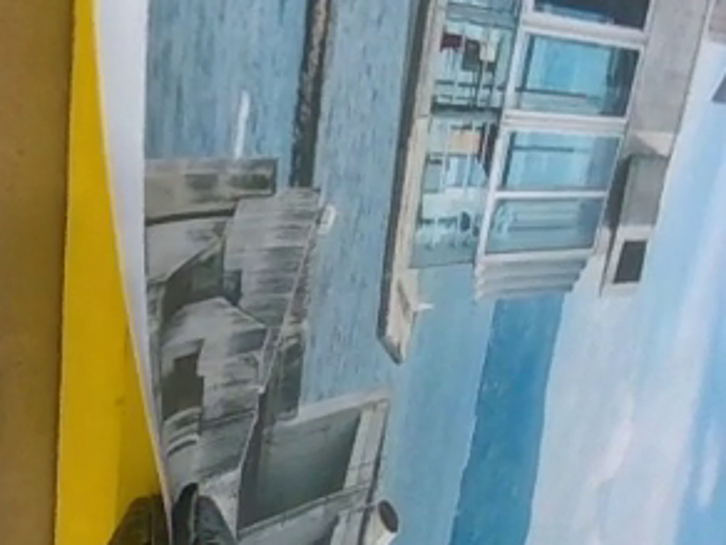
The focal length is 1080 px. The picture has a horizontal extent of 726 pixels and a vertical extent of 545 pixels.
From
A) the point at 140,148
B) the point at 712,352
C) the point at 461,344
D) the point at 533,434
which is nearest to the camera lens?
the point at 140,148

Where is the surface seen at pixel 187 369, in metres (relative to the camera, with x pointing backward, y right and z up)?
(-0.154, -0.026, -0.014)

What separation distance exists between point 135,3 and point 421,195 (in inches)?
2.62

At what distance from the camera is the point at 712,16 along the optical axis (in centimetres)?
23.2

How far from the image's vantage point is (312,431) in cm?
17.8

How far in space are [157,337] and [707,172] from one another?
0.468 ft

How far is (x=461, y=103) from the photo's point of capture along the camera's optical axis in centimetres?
18.8

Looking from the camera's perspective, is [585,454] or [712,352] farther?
[712,352]

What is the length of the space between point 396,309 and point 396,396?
0.016m

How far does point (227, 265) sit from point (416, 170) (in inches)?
1.65

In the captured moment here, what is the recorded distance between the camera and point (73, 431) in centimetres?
15.0

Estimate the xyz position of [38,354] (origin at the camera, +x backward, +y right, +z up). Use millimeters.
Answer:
(-156, -49, -12)

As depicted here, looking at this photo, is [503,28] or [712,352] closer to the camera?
[503,28]

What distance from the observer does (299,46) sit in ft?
0.522

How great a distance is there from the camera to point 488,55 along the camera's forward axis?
19.0cm

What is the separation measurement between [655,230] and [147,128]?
0.431 feet

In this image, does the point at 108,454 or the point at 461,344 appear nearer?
the point at 108,454

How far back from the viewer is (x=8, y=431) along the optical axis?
0.155m

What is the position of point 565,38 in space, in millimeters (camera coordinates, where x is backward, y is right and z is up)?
(-203, 34, 40)

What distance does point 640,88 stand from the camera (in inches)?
8.73

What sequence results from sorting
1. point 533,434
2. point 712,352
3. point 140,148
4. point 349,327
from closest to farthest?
point 140,148 < point 349,327 < point 533,434 < point 712,352

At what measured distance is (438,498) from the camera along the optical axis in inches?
8.22

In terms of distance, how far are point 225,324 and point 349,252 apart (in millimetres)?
28
